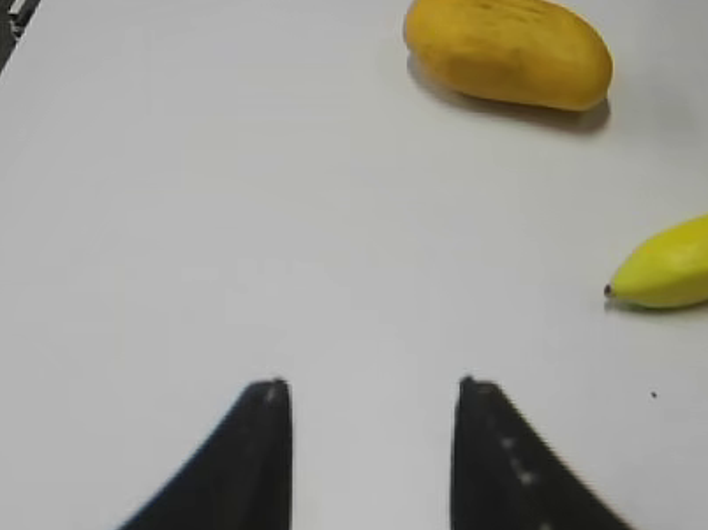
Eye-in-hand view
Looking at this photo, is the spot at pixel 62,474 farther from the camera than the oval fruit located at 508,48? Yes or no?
no
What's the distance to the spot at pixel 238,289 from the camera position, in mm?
about 388 millimeters
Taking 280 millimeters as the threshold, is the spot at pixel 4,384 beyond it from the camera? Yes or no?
yes
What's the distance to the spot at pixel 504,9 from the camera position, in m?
about 0.415 meters
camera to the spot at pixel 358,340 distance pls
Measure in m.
about 0.370 meters
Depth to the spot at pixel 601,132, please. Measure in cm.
about 43.0 centimeters
